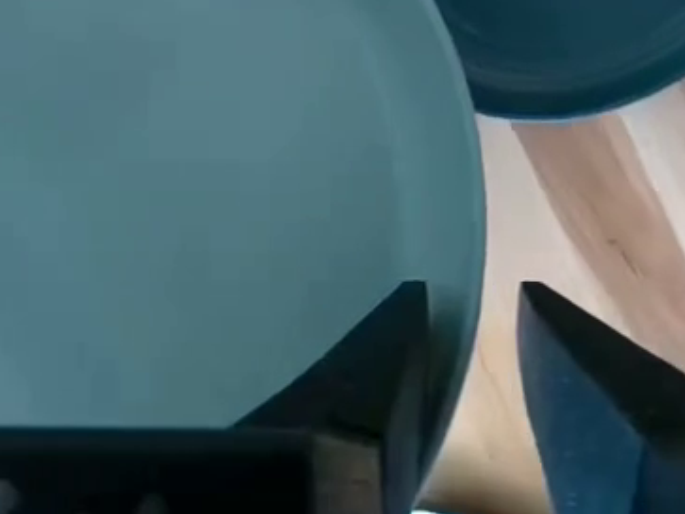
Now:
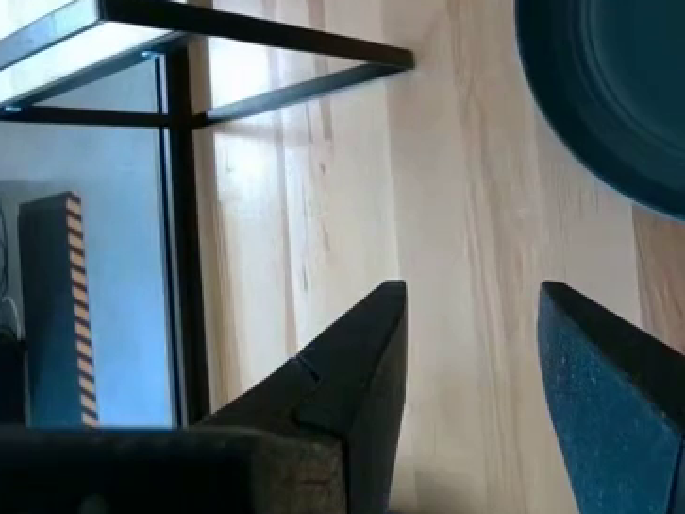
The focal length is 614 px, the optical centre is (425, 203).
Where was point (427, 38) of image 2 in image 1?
hidden
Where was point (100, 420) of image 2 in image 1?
out of view
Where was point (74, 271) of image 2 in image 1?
hidden
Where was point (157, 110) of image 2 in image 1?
hidden
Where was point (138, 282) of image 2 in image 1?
hidden
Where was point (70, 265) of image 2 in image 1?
hidden
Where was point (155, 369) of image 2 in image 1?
hidden
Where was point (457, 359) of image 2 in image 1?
hidden
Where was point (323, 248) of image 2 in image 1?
hidden
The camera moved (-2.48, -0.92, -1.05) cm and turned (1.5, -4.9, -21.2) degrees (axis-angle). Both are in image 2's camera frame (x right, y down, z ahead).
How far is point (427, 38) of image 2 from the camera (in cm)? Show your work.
Same point in image 1: hidden, so can't triangulate
Depth by eye ≈ 34.2 cm
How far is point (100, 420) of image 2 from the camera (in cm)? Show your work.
Same point in image 1: out of view, so can't triangulate
Depth by eye ≈ 218.6 cm
